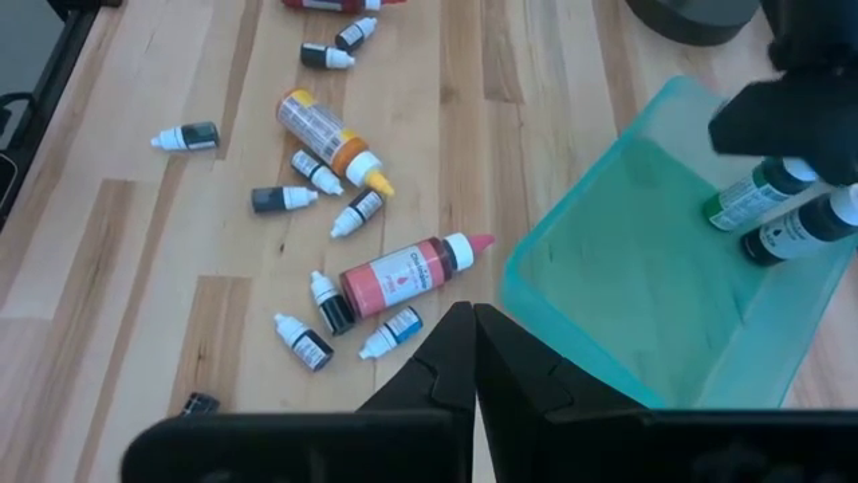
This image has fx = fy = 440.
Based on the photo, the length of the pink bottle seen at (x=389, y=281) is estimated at 0.12 m.
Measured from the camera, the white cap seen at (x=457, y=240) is 0.32 m away.
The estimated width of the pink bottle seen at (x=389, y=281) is 0.03 m.
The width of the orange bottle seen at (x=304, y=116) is 0.03 m.
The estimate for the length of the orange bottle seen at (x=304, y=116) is 0.12 m.
